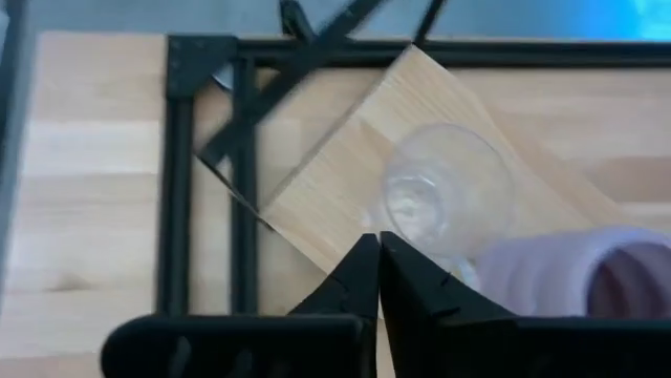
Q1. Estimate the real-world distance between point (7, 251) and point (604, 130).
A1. 21.0 in

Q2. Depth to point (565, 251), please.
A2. 6.6 in

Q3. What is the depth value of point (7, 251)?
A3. 10.0 in

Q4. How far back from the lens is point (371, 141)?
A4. 10.2 in

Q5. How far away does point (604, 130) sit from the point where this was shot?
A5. 13.2 in

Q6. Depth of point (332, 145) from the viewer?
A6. 10.1 in

